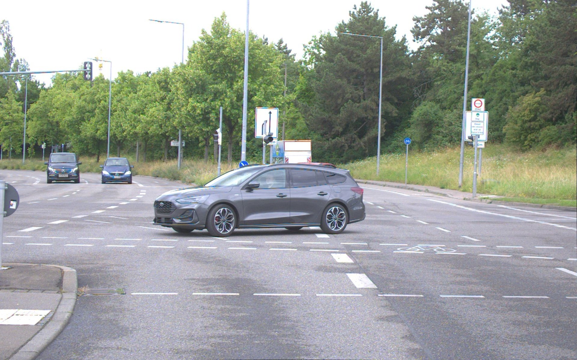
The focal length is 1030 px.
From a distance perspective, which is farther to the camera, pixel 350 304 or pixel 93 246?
pixel 93 246

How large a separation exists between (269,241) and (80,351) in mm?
11375

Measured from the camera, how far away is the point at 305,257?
16.0 meters

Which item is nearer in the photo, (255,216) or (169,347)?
(169,347)

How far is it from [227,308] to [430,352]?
9.08 ft

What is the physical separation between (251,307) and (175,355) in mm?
2622

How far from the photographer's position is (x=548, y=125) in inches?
2835

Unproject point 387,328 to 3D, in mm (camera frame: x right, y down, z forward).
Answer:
(916, 1373, 9346)

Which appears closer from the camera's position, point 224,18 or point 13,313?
point 13,313

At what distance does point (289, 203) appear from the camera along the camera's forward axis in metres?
20.8

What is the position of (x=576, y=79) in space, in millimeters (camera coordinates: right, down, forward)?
(20088, -6718, 71365)

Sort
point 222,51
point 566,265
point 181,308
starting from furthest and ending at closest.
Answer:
point 222,51 > point 566,265 > point 181,308

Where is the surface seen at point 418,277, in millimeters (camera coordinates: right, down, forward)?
(1718, 1314, 13395)

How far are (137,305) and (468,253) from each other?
8.13 m

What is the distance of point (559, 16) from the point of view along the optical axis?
255ft

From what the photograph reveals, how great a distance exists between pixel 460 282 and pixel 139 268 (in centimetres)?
437

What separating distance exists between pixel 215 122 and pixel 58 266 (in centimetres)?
4909

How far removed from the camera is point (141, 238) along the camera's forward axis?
63.5ft

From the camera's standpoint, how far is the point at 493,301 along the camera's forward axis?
11363mm

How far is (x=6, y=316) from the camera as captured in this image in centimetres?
952

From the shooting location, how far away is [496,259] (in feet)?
52.9

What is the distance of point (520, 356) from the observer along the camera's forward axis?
805cm

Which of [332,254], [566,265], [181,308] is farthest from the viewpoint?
[332,254]
